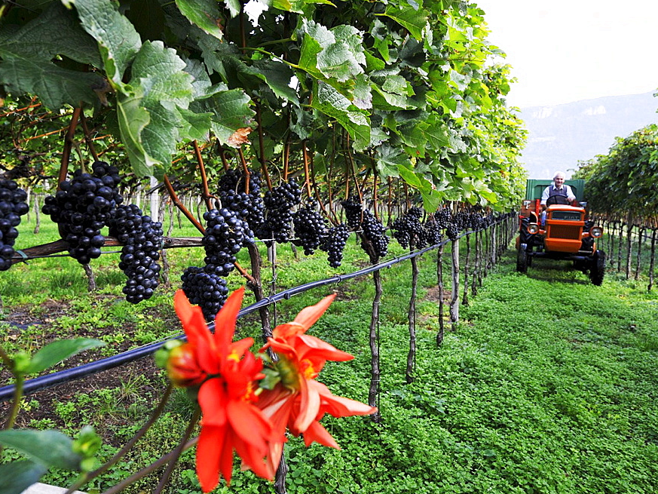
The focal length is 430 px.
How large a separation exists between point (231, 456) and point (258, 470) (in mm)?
37

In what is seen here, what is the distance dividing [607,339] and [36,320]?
816 centimetres

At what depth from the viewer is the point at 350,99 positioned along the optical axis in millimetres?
1343

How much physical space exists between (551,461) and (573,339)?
343 cm

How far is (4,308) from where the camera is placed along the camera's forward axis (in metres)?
6.53

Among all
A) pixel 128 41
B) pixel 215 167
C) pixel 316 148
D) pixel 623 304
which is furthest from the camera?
pixel 623 304

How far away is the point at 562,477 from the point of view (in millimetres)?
3141

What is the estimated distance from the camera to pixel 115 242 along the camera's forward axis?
1111 mm

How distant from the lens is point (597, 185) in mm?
14590

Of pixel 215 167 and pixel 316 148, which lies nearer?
pixel 316 148

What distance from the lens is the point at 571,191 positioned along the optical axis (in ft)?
39.5

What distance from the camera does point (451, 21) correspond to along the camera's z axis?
91.6 inches

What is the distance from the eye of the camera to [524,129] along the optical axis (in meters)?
8.08

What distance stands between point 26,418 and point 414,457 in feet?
10.5

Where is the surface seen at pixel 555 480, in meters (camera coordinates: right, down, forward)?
(1.64, 1.68, 3.11)

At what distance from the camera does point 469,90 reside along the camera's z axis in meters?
3.17

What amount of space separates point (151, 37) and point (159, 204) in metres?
11.1

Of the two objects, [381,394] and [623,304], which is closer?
[381,394]

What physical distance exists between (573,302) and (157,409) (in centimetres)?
912

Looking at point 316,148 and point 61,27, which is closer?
point 61,27

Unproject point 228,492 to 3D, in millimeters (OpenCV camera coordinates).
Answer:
(-660, 1616, 2810)

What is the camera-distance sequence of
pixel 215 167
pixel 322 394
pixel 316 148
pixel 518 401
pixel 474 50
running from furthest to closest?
pixel 215 167
pixel 518 401
pixel 474 50
pixel 316 148
pixel 322 394

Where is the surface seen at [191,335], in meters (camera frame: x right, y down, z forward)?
(-0.12, 0.08, 0.39)
